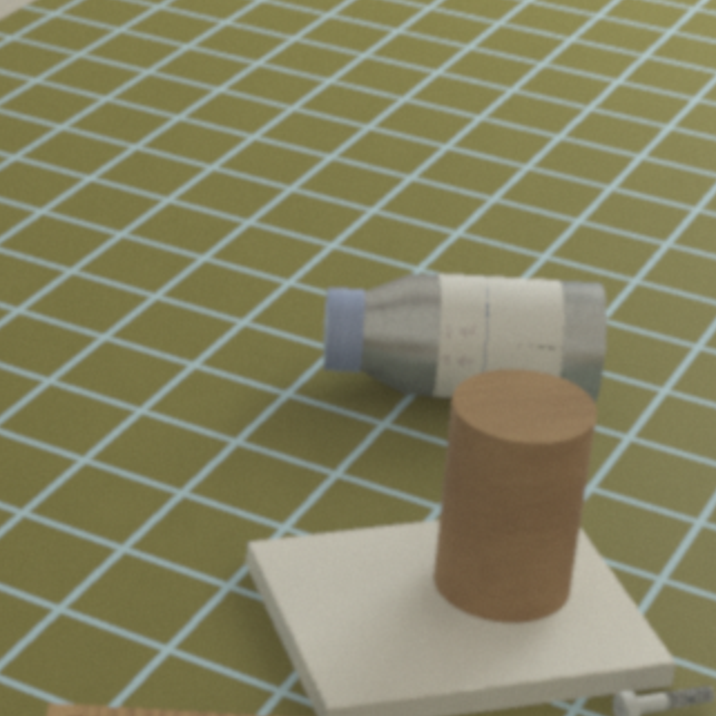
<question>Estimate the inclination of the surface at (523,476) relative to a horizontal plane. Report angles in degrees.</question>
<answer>90</answer>
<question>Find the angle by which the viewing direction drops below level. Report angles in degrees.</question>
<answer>30</answer>
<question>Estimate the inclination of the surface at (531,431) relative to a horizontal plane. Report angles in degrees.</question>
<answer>1</answer>
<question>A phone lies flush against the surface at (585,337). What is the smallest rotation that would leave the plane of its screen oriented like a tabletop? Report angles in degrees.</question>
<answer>56</answer>
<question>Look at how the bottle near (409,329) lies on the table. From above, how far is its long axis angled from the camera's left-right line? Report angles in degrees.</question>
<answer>1</answer>
